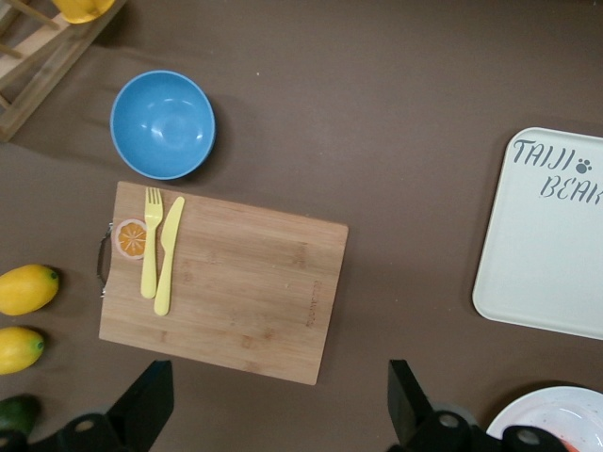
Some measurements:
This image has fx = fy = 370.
- required lateral move for the cutting board at 256,277: Left.
- alignment offset from the gripper's centerline to the orange at 130,233: Left by 23.9 cm / up by 2.7 cm.
- fingertip approach offset of the cutting board at 256,277: 35.1 cm.
